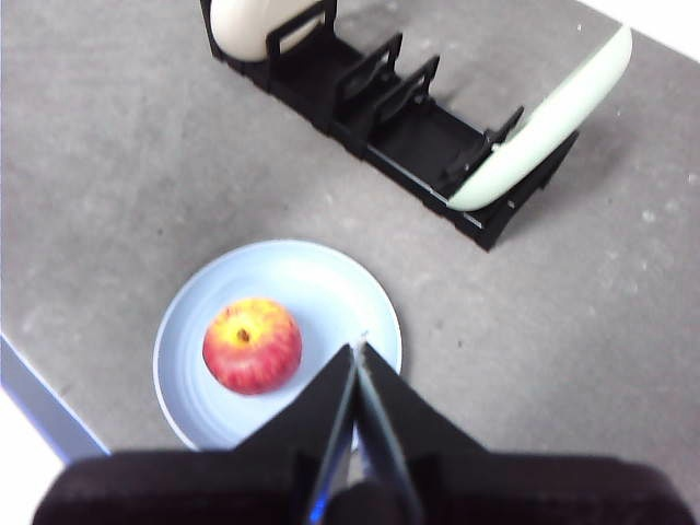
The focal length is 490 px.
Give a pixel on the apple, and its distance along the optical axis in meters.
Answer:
[253,345], 0.356 meters

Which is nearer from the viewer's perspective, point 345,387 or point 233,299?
point 345,387

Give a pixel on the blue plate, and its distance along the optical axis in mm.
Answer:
(329, 289), 457 mm

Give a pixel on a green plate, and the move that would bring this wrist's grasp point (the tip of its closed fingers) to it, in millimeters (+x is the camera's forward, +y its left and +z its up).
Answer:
(547,125), offset (214, -133, 121)

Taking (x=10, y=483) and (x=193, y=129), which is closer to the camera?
(x=10, y=483)

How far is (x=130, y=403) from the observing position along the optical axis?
39.8 centimetres

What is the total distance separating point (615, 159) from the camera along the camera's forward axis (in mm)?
555

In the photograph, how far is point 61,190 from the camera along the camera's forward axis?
1.601 ft

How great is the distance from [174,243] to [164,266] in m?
0.025

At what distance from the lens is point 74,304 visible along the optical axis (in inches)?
17.08

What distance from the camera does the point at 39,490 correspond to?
1.191ft

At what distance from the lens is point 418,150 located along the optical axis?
538 mm

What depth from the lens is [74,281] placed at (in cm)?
44.4

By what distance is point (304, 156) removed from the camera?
0.529 meters

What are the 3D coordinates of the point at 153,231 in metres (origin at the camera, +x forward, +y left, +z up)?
(0.474, 0.196, 0.028)

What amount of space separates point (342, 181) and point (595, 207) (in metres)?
0.268

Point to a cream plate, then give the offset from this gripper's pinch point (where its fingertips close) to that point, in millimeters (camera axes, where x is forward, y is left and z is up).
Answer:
[246, 22], offset (344, 108, 256)

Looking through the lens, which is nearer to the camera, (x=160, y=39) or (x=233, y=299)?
(x=233, y=299)

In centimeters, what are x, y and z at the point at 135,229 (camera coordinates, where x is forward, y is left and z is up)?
(47.3, 21.4, 3.1)

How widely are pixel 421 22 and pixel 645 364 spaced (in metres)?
0.488

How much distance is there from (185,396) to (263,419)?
0.064 meters

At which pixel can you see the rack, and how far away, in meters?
(410, 136), 0.547 meters
